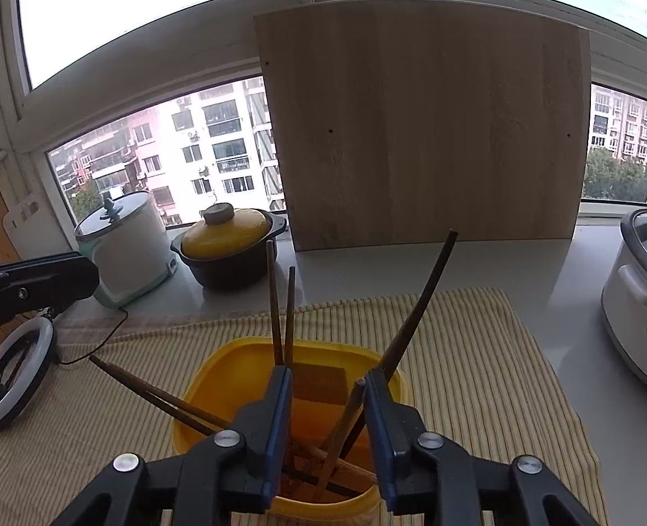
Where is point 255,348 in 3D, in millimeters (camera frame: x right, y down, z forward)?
(-51, 63, 241)

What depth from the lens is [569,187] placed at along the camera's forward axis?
0.483 m

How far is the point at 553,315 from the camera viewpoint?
390mm

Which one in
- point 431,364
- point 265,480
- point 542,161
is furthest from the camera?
point 542,161

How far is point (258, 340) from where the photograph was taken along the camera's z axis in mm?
241

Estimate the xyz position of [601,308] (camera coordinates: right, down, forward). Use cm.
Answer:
(42.7, 6.0, 38.0)

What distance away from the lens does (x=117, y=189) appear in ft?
2.169

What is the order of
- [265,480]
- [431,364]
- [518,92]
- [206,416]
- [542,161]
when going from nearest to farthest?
[265,480] < [206,416] < [431,364] < [518,92] < [542,161]

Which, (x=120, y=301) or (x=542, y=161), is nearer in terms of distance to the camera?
(x=542, y=161)

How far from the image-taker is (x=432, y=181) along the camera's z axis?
20.23 inches

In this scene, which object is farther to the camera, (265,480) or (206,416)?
(206,416)

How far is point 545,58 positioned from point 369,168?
0.365 metres

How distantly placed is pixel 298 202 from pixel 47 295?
46.7 centimetres

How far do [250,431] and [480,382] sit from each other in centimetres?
32.9

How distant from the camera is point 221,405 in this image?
232mm

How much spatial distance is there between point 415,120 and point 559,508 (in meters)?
0.507

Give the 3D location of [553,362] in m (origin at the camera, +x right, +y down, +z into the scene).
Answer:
(0.286, 0.117, 0.330)

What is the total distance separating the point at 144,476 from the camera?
59 mm

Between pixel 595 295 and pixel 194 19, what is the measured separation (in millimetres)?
780

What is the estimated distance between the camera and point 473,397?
1.033ft

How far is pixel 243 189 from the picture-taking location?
2.165 feet

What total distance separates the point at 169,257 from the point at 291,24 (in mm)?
457

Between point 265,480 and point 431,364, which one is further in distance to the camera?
point 431,364
